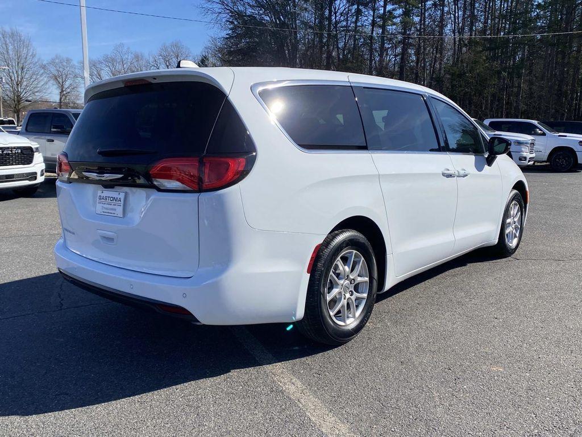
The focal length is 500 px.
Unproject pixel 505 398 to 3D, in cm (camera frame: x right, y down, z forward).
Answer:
(120, 101, 278)

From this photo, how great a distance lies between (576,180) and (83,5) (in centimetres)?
1915

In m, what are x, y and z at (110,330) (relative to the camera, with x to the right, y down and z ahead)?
(-1.34, 0.84, 3.71)

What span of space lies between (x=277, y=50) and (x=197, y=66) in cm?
3712

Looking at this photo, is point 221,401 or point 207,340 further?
point 207,340

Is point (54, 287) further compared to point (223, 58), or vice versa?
point (223, 58)

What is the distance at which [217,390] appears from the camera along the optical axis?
2.88 metres

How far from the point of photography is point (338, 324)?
337cm

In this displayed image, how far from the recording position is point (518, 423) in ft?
8.34

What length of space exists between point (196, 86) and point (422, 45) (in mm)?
40213

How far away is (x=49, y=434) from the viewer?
245 centimetres

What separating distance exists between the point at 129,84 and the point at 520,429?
3.03 m

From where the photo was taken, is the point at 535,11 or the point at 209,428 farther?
the point at 535,11

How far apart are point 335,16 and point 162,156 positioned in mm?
39190

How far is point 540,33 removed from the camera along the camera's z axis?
1430 inches

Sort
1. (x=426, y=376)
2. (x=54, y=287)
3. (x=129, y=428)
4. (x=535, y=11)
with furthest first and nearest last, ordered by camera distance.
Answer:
1. (x=535, y=11)
2. (x=54, y=287)
3. (x=426, y=376)
4. (x=129, y=428)

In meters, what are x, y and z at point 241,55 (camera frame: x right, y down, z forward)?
(-3.73, -12.34, 37.72)

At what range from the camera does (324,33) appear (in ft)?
123

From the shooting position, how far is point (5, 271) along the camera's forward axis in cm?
514

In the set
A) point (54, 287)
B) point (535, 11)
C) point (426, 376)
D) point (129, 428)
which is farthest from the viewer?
point (535, 11)

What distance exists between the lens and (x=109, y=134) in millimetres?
3189

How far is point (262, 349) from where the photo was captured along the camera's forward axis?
3.43m

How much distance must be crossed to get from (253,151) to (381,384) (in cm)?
156
